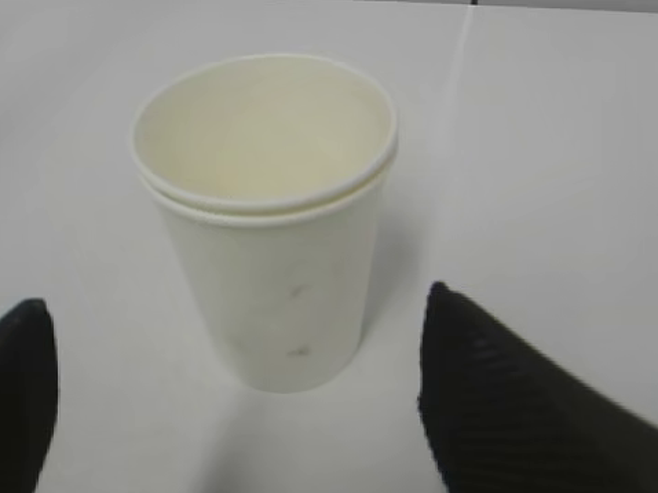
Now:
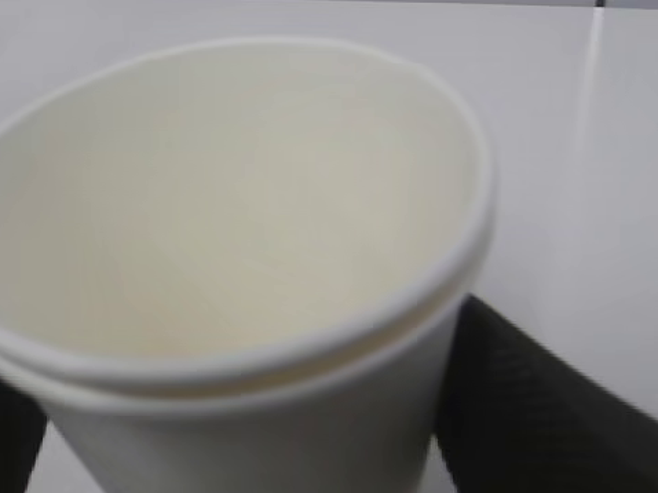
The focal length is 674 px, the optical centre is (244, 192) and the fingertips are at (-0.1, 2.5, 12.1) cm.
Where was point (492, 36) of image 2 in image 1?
[395, 25]
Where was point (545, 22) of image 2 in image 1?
[432, 15]
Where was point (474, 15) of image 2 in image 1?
[382, 9]
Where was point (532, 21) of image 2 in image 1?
[423, 14]
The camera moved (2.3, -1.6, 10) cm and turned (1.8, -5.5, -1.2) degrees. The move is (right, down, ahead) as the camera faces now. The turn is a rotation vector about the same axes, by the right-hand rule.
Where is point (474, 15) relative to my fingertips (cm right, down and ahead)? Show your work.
In image 1: (382, 9)
Lens distortion: small, but there's too little parallax to triangulate reliably
Estimated depth ≈ 31.3 cm
Right of the camera = (x - centre x) × depth / focal length = (474 - 244) × 31.3 / 674 = 10.7 cm
Down from the camera = (y - centre y) × depth / focal length = (15 - 192) × 31.3 / 674 = -8.2 cm
From the fingertips = (right, down, depth) - fingertips = (10.7, -8.2, 31.3) - (-0.1, 2.5, 12.1) = (10.8, -10.7, 19.2) cm
Between the fingers? no
